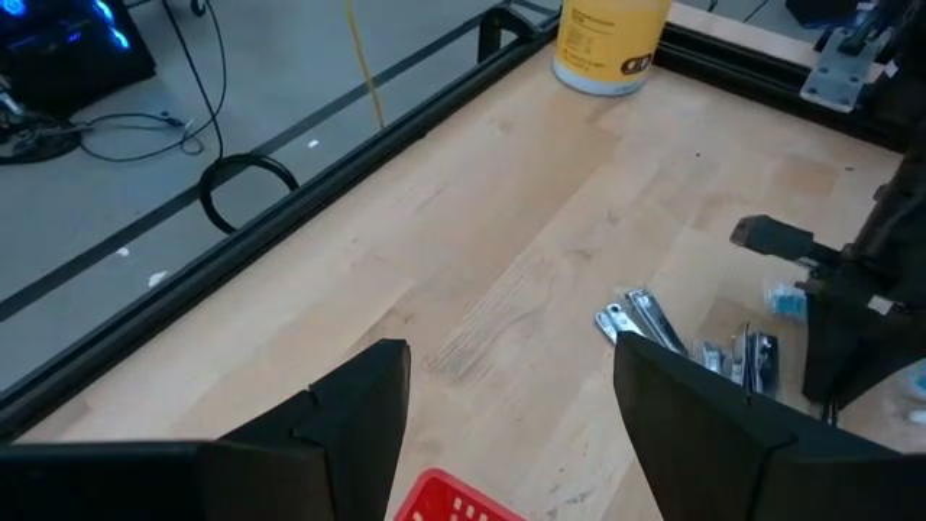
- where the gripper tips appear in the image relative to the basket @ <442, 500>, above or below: above
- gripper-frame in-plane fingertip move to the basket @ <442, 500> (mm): left 22, then down 125
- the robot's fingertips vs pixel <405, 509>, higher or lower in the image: higher
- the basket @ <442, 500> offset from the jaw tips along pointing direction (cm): 7
